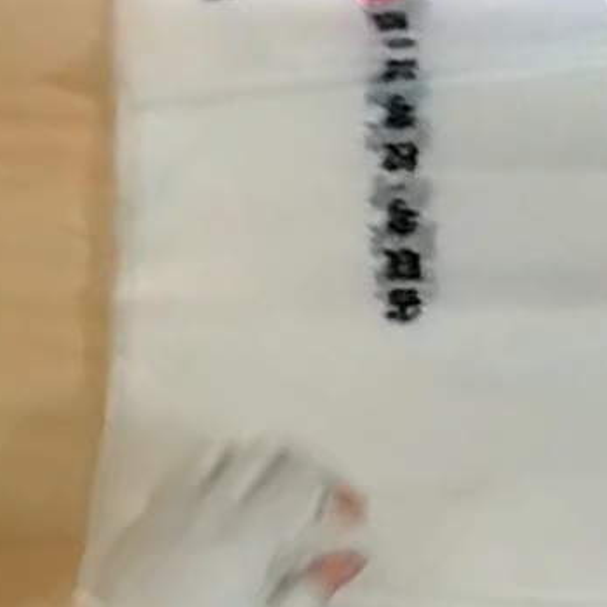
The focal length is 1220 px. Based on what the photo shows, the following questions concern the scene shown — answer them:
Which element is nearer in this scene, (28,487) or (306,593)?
(306,593)

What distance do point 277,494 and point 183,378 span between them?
0.137m

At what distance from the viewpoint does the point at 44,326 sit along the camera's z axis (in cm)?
65.5

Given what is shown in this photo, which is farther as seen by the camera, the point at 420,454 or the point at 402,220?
the point at 402,220

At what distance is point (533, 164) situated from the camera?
669 mm

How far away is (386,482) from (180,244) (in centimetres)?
17.1

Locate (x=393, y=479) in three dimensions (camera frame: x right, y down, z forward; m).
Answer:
(0.045, 0.088, 0.604)

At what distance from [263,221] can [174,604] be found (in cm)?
24.9

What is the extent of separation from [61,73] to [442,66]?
22.5 cm

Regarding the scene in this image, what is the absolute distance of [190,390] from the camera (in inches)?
24.89

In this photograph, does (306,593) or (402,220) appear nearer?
(306,593)

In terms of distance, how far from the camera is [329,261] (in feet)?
2.145

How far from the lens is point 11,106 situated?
2.394 ft

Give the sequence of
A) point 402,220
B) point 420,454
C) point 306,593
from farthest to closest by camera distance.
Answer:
point 402,220 → point 420,454 → point 306,593

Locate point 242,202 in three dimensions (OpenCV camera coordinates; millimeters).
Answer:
(-33, -54, 671)

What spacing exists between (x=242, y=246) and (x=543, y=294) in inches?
6.36

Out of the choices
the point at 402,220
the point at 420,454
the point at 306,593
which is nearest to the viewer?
the point at 306,593

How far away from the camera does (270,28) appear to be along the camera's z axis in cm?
72.9

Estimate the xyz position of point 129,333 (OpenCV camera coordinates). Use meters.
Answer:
(-0.091, 0.016, 0.641)

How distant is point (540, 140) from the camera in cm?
67.5

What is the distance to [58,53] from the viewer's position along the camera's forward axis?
2.436 feet

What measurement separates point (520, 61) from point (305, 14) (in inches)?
5.14

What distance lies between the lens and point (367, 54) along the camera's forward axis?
0.715 metres
